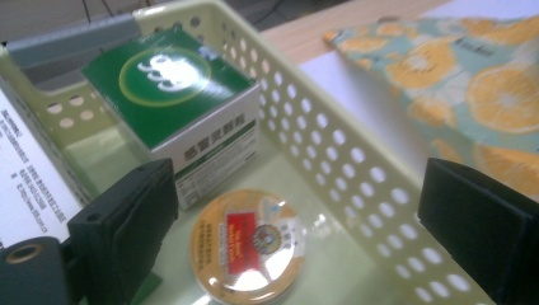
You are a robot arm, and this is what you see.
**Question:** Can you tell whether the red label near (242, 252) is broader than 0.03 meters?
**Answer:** no

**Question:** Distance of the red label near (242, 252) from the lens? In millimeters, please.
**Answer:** 162 millimeters

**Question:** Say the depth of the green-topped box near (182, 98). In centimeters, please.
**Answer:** 16.0 centimeters

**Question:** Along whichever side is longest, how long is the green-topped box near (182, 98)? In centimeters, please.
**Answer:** 11.2 centimeters

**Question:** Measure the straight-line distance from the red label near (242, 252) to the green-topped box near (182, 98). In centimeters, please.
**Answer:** 9.6 centimeters

